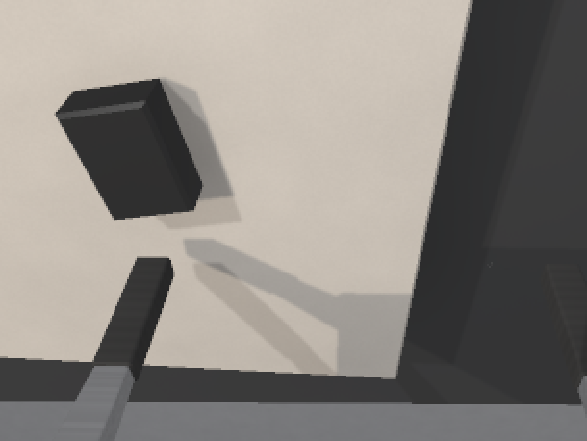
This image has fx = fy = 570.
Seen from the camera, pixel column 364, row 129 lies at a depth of 13.3 centimetres.
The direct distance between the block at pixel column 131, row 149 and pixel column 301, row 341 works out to 9.1 centimetres.
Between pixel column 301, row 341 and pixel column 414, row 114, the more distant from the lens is pixel column 301, row 341.
